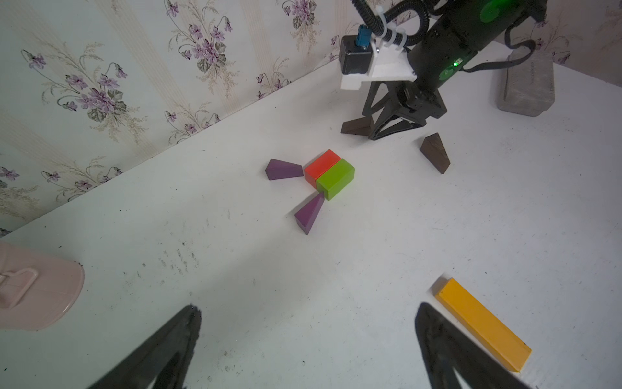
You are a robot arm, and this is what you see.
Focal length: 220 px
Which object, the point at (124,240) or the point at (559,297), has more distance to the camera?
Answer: The point at (124,240) is more distant.
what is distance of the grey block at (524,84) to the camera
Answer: 15.9 inches or so.
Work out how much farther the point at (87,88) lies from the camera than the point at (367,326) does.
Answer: About 3.7 inches further away.
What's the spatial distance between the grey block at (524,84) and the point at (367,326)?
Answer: Roughly 19.4 inches in a straight line.
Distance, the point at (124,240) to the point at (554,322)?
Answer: Straight line: 23.8 inches.
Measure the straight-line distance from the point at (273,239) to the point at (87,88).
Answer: About 15.3 inches apart.
